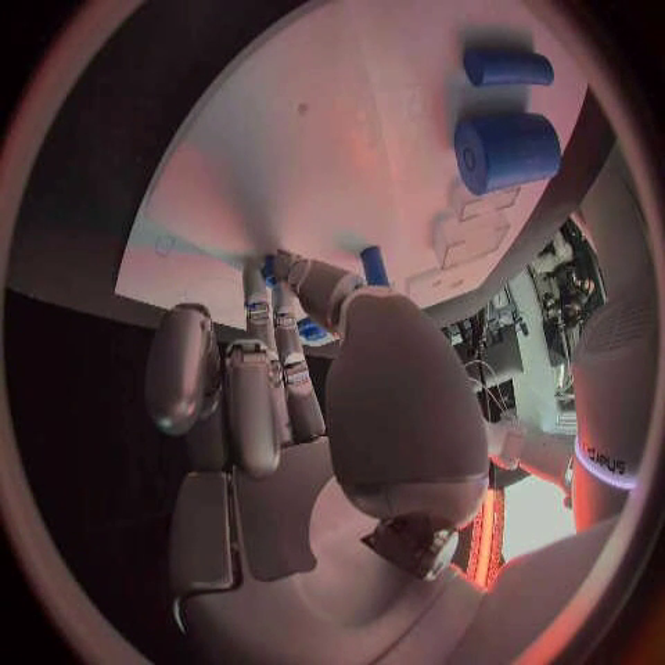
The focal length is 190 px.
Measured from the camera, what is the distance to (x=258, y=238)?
0.116 m

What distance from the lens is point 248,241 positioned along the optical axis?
11.5cm

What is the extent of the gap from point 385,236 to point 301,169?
0.272ft

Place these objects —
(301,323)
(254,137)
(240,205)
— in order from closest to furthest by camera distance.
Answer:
1. (254,137)
2. (240,205)
3. (301,323)

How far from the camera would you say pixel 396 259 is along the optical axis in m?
0.171

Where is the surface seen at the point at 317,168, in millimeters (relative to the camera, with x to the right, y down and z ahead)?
(-5, -68, 82)

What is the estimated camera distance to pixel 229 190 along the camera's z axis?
3.13 inches

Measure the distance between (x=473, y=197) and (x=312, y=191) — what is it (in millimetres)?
111

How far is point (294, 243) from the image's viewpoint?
12.7 cm

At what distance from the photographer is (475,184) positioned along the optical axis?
0.217 feet

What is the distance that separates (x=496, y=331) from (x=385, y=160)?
175.1 centimetres

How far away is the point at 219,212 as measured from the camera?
0.089 meters

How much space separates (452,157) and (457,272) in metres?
0.162

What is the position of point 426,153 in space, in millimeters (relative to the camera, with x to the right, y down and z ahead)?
(55, -80, 77)

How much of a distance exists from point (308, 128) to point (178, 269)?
0.409 ft

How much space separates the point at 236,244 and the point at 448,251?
0.165 metres

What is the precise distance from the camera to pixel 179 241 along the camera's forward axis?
3.73 inches

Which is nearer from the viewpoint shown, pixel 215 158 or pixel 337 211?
pixel 215 158

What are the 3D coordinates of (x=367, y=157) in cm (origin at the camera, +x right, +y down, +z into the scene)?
(2.1, -7.3, 8.0)

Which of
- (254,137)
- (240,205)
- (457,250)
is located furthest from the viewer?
(457,250)

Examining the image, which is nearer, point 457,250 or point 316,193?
point 316,193

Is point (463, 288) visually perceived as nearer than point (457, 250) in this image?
No

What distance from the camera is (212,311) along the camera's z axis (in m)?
0.183
